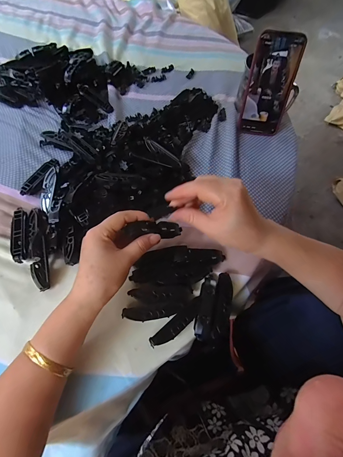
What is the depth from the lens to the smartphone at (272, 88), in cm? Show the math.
Edge pixels: (285, 31), (252, 133)
Physical size parallel to the image plane ≈ 18.7 cm
Apparent size = sqrt((285 - 252)^2 + (133 - 31)^2) = 107 px
Focal length ≈ 260 px
Depth = focal length * physical size / apparent size = 260 * 18.7 / 107 = 45.4 cm
